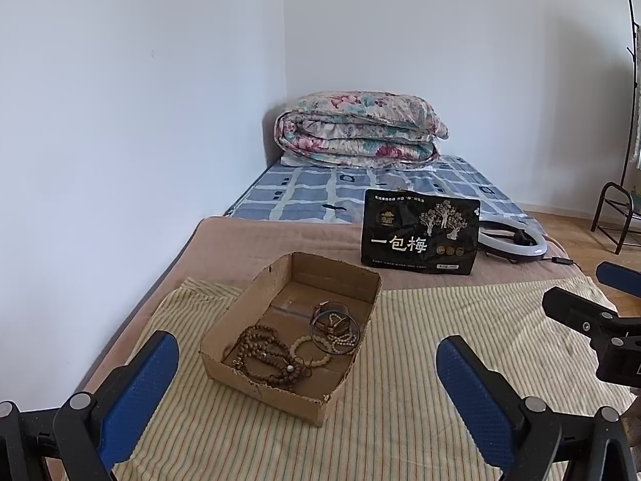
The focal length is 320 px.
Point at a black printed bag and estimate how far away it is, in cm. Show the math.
Position in the image: (420, 238)
Endpoints: (415, 271), (424, 194)
Span in pixels = √((424 − 415)² + (271 − 194)²) = 78 px
True span ≈ 15.1 cm
Distance from the camera = focal length × true span / span in pixels = 320 × 15.1 / 78 = 61.9 cm
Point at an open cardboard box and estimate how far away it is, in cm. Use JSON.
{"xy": [222, 340], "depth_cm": 39.3}
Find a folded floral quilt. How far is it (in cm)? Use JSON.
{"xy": [359, 134], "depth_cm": 125.9}
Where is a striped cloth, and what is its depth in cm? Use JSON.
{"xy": [379, 434], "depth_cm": 30.6}
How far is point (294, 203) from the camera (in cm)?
95.8
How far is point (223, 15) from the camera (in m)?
0.71
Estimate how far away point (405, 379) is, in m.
0.37
